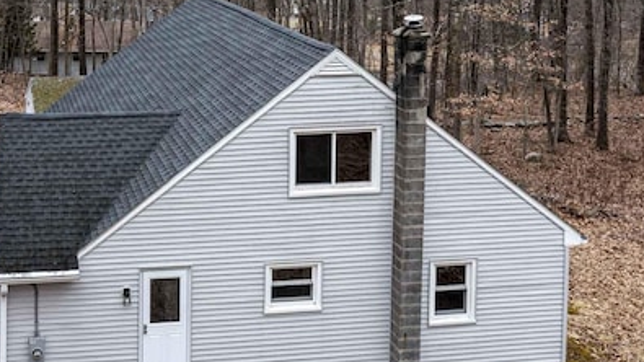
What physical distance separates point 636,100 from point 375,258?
33975 millimetres

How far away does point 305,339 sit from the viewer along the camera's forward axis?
15252 millimetres

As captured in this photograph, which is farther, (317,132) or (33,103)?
(33,103)

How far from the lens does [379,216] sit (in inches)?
604

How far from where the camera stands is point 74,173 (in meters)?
15.2

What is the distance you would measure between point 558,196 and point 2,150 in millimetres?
18449

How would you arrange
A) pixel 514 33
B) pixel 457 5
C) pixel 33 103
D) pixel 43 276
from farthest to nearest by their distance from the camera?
pixel 514 33
pixel 457 5
pixel 33 103
pixel 43 276

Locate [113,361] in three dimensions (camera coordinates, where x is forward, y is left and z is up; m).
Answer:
(14.54, 2.76, -2.38)

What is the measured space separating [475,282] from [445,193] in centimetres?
141

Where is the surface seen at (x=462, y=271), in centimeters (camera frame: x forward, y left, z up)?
(1589, -204, -132)

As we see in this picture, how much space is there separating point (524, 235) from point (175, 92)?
629 cm

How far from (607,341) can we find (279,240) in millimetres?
8109

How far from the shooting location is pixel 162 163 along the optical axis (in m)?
15.3

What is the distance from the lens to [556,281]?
16.1 metres

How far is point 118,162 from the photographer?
50.9 ft

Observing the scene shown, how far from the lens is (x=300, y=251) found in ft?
49.5

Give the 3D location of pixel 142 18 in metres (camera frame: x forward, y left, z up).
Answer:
(53.19, 8.68, 7.85)

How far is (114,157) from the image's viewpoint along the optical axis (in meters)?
15.6

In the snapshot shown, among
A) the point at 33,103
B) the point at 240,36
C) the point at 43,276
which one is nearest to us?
the point at 43,276

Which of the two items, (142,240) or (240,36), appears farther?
(240,36)

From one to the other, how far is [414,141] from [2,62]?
4172cm

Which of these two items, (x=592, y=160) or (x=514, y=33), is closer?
(x=592, y=160)

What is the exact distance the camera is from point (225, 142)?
47.9ft
